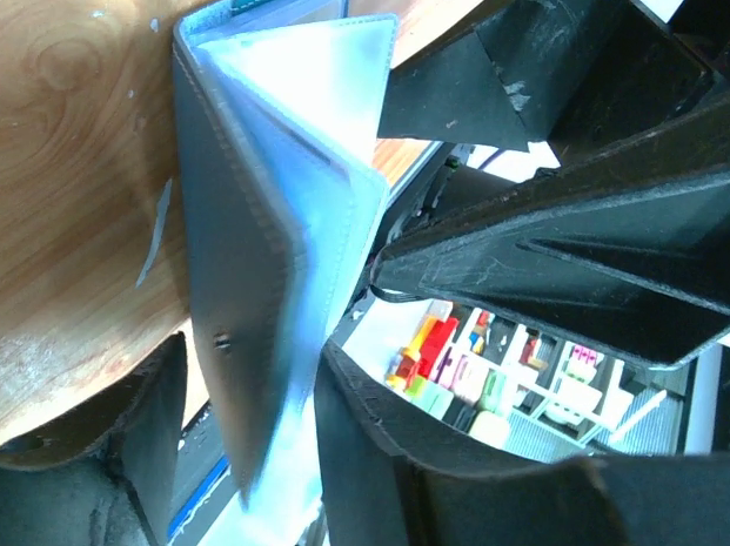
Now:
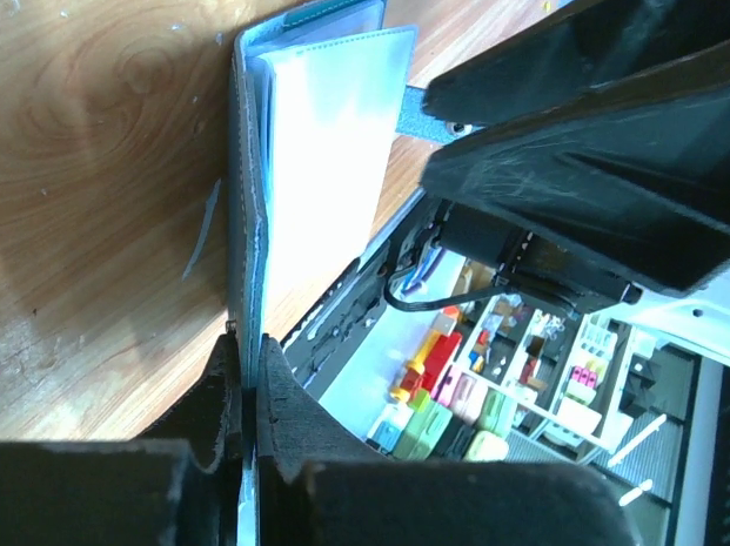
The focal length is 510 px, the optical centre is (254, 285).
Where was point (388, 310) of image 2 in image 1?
[376, 302]
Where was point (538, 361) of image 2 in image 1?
[539, 340]
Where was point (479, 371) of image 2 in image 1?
[479, 352]
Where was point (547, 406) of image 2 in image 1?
[547, 386]
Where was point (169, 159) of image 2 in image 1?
[106, 160]
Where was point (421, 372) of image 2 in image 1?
[417, 359]
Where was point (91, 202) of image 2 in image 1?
[12, 213]
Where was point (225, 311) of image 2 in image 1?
[189, 317]
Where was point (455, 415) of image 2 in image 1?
[456, 396]
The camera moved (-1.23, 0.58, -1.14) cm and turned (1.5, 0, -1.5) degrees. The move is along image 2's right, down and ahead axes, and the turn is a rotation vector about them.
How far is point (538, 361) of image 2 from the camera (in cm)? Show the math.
Same point in image 1: (539, 340)
Lens distortion: small
Without the rotation = (539, 340) rotated by (-1.5, 0, 1.5) degrees = (538, 361)
Parallax in x = 538 − 538 = 0 px, too small to triangulate
Depth ≈ 437.7 cm
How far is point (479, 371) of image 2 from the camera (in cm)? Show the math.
Same point in image 1: (479, 352)
Lens distortion: small
Without the rotation = (479, 352) rotated by (-1.5, 0, 1.5) degrees = (478, 372)
Parallax in x = 478 − 479 = -1 px, too small to triangulate
Depth ≈ 436.0 cm
